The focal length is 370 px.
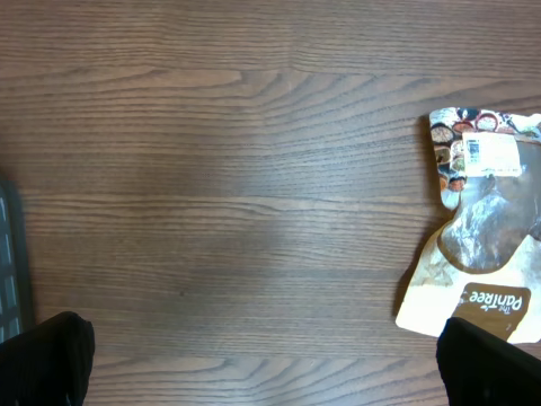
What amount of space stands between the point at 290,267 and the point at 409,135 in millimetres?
177

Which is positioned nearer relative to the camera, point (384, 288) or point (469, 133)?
point (469, 133)

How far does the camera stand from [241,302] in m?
0.364

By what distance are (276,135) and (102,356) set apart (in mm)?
280

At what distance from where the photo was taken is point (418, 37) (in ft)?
1.196

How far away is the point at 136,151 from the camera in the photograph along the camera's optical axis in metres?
0.354

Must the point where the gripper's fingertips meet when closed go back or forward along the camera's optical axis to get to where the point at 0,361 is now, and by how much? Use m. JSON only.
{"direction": "back", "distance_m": 0.029}

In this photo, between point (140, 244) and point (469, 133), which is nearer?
point (469, 133)

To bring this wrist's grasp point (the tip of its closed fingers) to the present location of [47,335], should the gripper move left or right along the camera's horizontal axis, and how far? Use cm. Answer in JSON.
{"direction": "left", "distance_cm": 4.6}

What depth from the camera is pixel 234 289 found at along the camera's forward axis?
1.191ft

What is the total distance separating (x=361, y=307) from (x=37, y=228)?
1.084 ft

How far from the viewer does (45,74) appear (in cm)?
34.7

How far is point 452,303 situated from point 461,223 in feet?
0.251

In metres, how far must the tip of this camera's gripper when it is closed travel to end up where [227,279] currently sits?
0.273

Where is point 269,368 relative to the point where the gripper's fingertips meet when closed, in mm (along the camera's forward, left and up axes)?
(273, -2, -133)

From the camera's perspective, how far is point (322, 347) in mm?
370

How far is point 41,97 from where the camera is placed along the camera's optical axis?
34.8 cm

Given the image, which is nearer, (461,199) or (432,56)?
(461,199)

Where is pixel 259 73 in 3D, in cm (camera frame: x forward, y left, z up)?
(35.7, 1.1, 12.6)

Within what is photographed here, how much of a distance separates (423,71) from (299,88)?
0.125m

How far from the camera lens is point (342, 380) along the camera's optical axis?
0.372m

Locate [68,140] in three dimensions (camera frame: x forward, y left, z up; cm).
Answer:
(35.0, 19.7, 6.1)

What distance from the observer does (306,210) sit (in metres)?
0.364

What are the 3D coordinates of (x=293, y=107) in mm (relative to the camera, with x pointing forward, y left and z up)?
(360, -22, 93)

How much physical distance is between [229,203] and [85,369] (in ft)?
0.879
